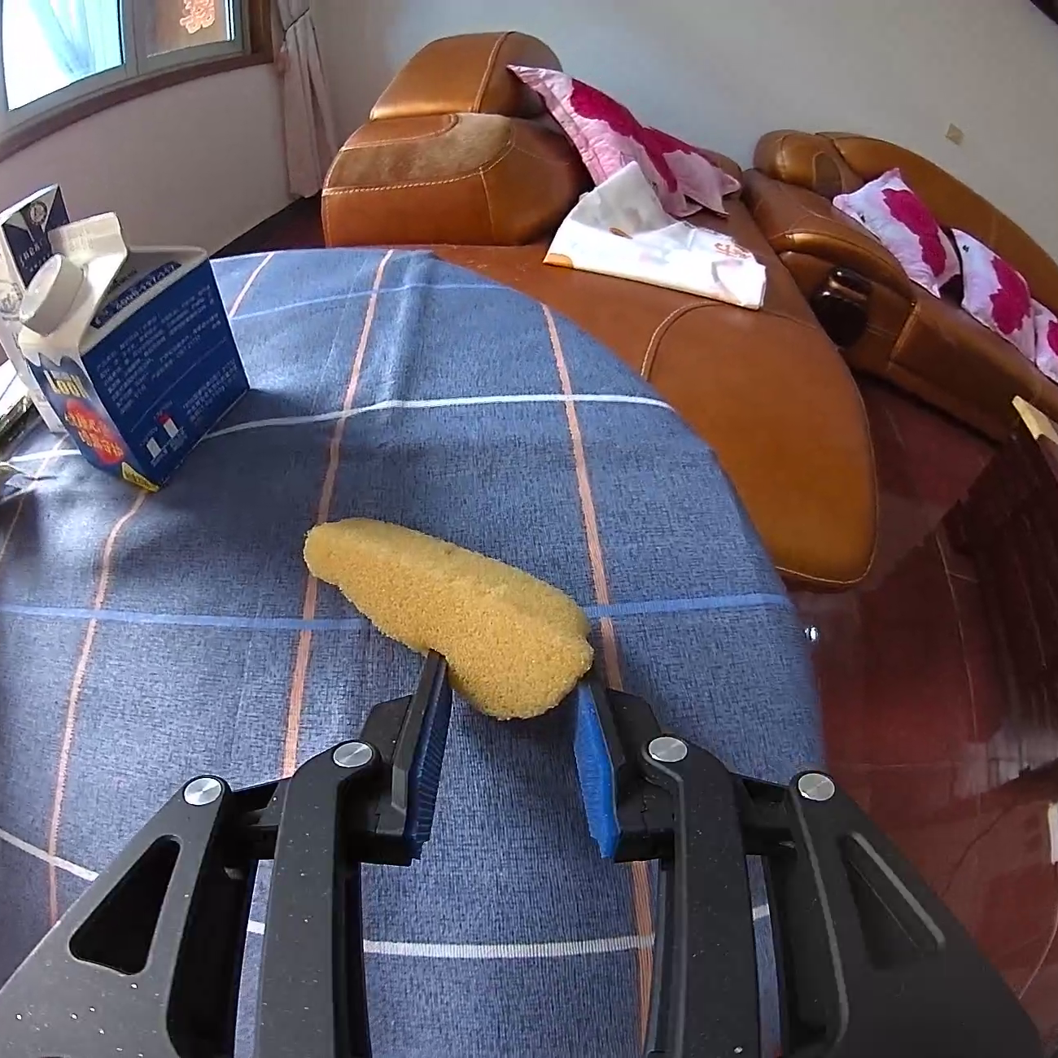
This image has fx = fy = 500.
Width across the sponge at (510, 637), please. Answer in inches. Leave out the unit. 1.2
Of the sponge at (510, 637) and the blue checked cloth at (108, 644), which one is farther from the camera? blue checked cloth
